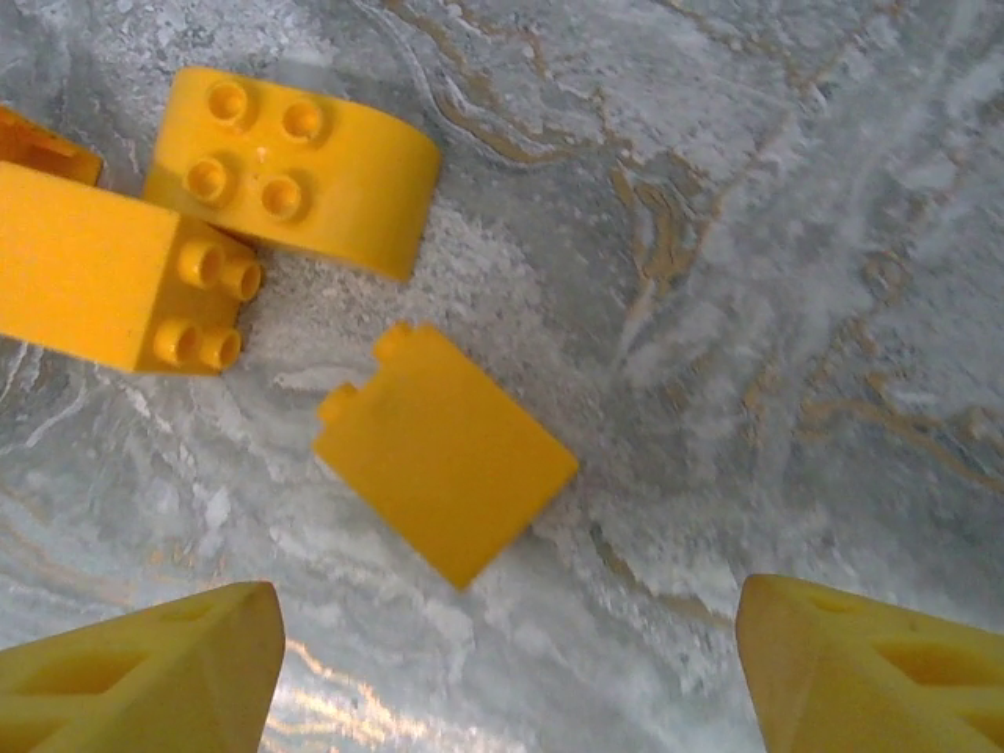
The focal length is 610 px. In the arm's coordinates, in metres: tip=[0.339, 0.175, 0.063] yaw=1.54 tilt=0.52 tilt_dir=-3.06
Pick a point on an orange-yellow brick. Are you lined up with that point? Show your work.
Orange-yellow brick: at (433, 446)
Spot straight below the gripper: (523, 549)
Gap right in the image ≈ -0.014 m
Gap up in the image ≈ 0.025 m
Image right, in the arm's axes = (cos(yaw), sin(yaw)) = (cos(1.54), sin(1.54)) = (0.031, 1.000)
Image up, in the arm's axes = (-sin(yaw), cos(yaw)) = (-1.000, 0.031)
Move = gap right × image right + gap up × image up = -0.014 × (0.031, 1.000) + 0.025 × (-1.000, 0.031) = (-0.025, -0.013) m
Goal = tip + move = (0.339, 0.175) + (-0.025, -0.013) = (0.314, 0.162) m
Distance to move = √((-0.025)² + (-0.013)²) = 0.028 m
Lined up (within 0.02 m)? 0.028 ≥ 0.02, so no
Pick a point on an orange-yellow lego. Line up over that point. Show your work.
Orange-yellow lego: at (325, 176)
Spot straight below the gripper: (523, 549)
Gap right in the image ≈ -0.037 m
Gap up in the image ≈ 0.080 m
Image right, in the arm's axes = (cos(yaw), sin(yaw)) = (cos(1.54), sin(1.54)) = (0.031, 1.000)
Image up, in the arm's axes = (-sin(yaw), cos(yaw)) = (-1.000, 0.031)
Move = gap right × image right + gap up × image up = -0.037 × (0.031, 1.000) + 0.080 × (-1.000, 0.031) = (-0.081, -0.035) m
Goal = tip + move = (0.339, 0.175) + (-0.081, -0.035) = (0.258, 0.140) m
Distance to move = √((-0.081)² + (-0.035)²) = 0.088 m
Lined up already (within 0.02 m)? 0.088 ≥ 0.02, so no
